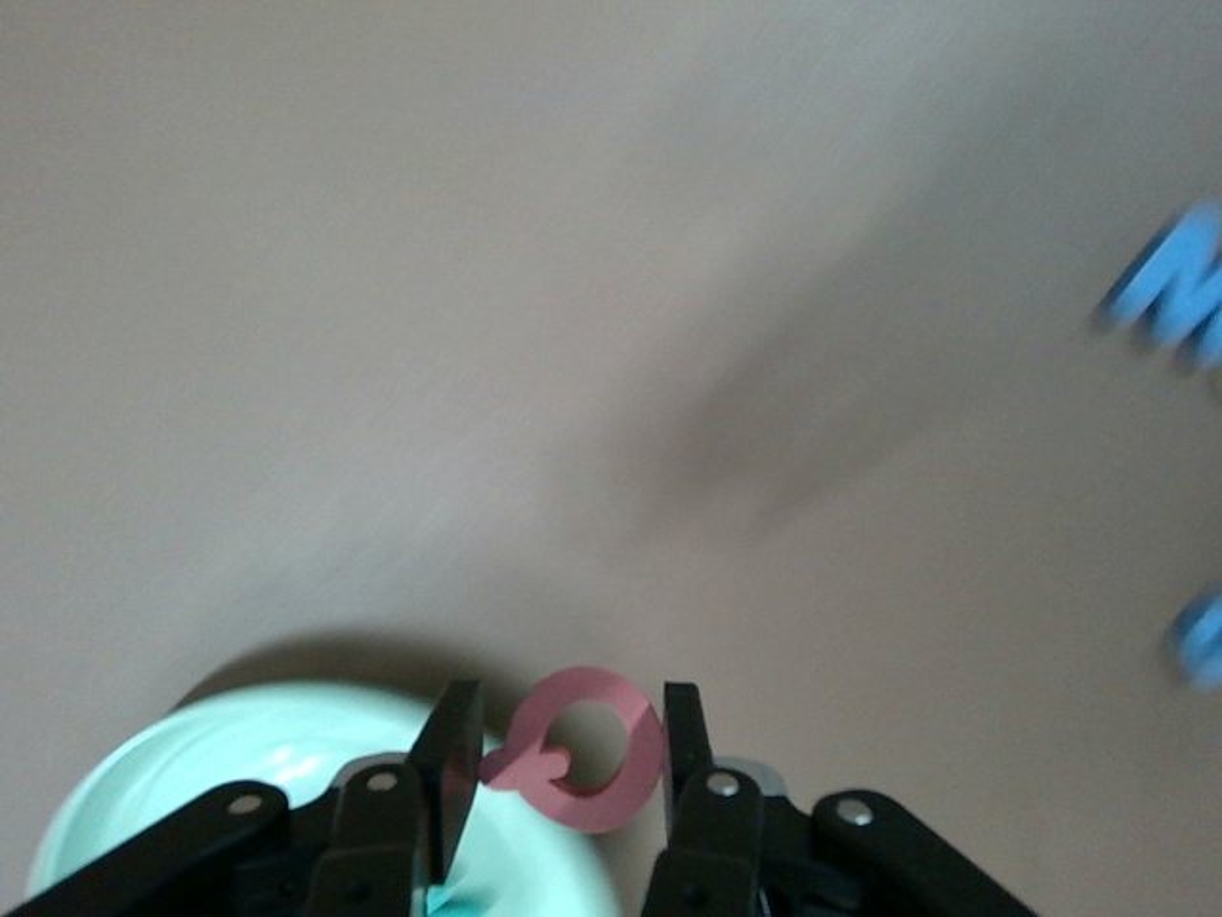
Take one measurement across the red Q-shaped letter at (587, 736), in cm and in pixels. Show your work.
Actual size ≈ 3.1 cm
Endpoints: (547, 814), (619, 677)
Size in pixels = √((619 - 547)² + (814 - 677)²) = 155 px
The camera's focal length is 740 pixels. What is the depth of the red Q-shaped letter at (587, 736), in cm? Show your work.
Depth = focal length · actual size / size in pixels = 740 · 3.1 / 155 = 14.8 cm
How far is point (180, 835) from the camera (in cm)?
10.1
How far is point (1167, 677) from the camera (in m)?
0.25
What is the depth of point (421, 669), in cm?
25.7
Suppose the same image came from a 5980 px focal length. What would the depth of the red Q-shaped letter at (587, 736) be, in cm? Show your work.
Depth = focal length · actual size / size in pixels = 5980 · 3.1 / 155 = 119.6 cm
